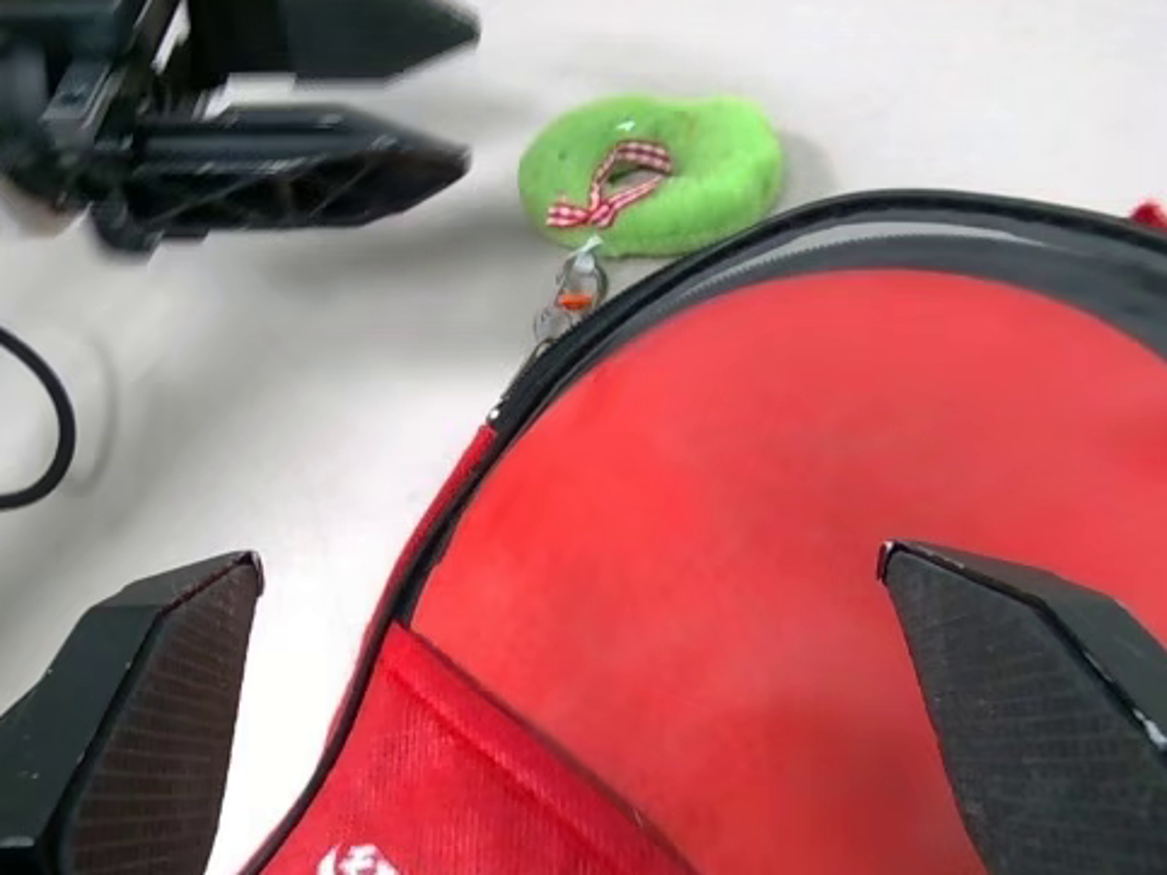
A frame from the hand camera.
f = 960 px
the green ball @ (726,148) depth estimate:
25.3 centimetres
